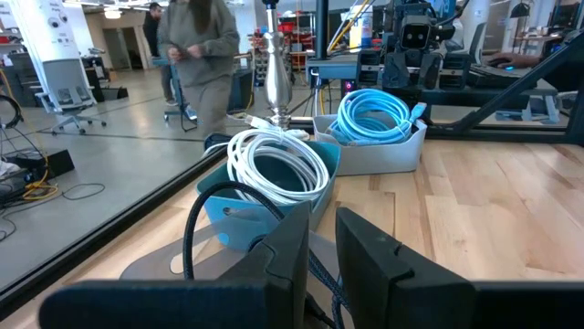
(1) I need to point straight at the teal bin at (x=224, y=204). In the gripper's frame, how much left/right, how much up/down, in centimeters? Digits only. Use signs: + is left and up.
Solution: 9.7, -10.9
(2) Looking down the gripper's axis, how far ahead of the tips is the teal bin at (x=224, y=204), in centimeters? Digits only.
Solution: 22.6
